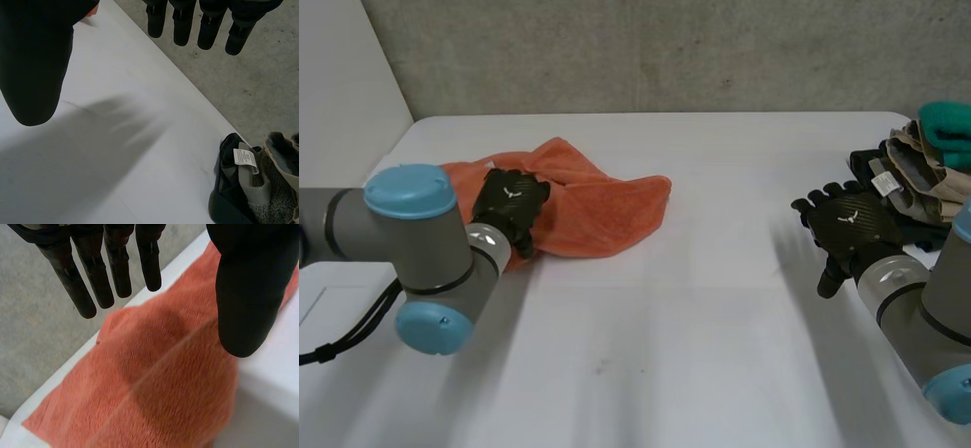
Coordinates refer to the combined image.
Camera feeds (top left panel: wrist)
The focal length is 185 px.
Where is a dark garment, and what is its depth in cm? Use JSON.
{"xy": [224, 205], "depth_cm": 23.4}
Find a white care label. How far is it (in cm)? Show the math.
Location: (245, 158)
Endpoints: (233, 152), (256, 164)
Apparent span = √((256 − 233)² + (164 − 152)²) = 26 px
Real span ≈ 3.8 cm
Depth = focal length × real span / apparent span = 185 × 3.8 / 26 = 27.0 cm
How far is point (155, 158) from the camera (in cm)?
23.7
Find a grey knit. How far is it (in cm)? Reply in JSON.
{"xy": [273, 196], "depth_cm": 21.6}
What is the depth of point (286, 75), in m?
0.54
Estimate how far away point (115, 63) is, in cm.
33.8
